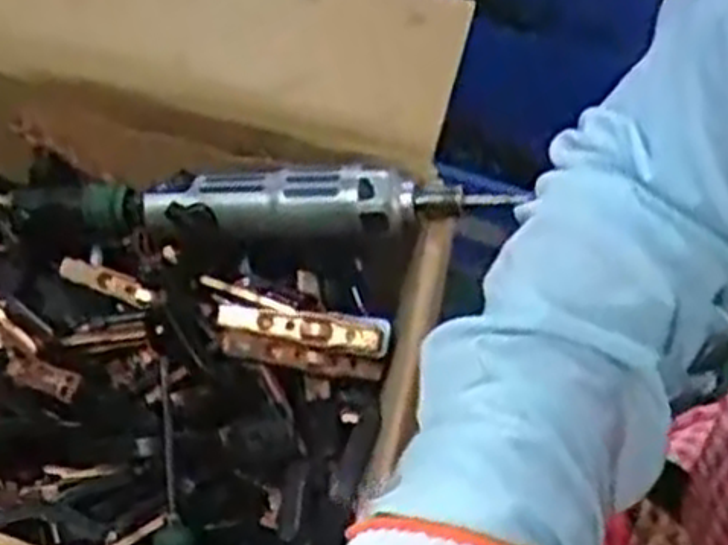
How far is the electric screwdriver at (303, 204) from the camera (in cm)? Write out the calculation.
Opposite edges: (12, 201), (529, 201)
Actual size across the view ≈ 29.7 cm
Apparent size = 529 − 12 = 517 px
Focal length ≈ 1060 px
Depth = focal length × actual size / apparent size = 1060 × 29.7 / 517 = 60.9 cm
